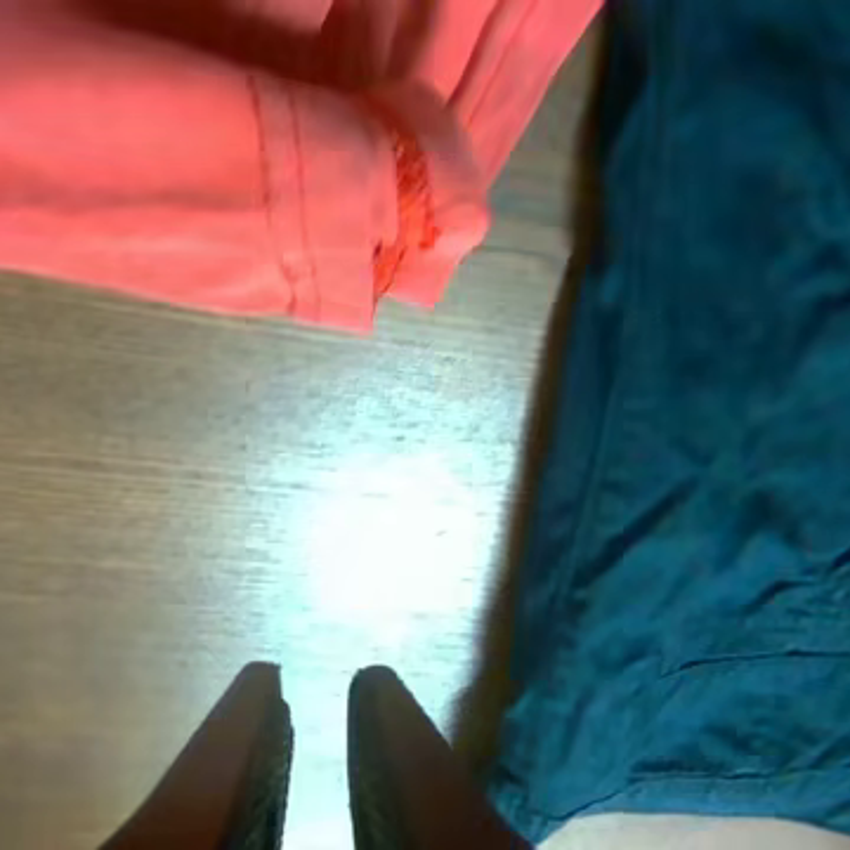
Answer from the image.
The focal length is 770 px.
[request] Exercise: find the lateral displacement from the fingertips to the navy garment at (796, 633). Measure in m. Return JSON. Count right as positive.
[reply] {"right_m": 0.170}
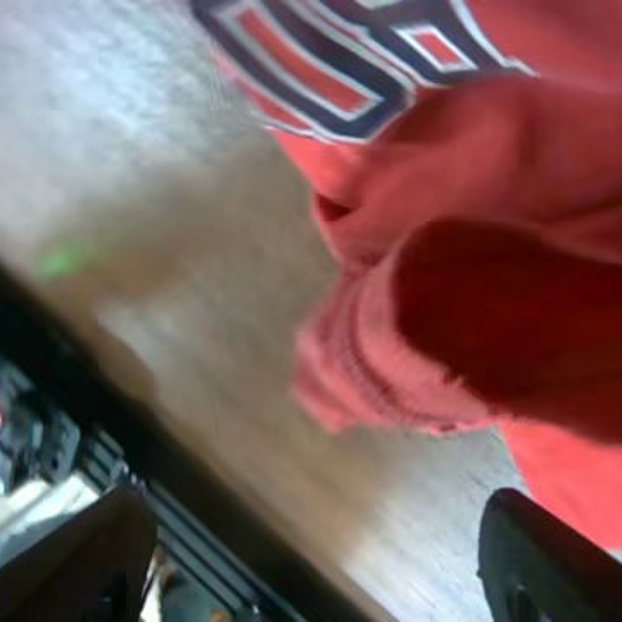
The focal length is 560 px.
[request] Exercise: find the lateral displacement from the fingertips to the T-shirt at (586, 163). Measure in m. Return JSON. Positive means right.
[reply] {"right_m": 0.049}
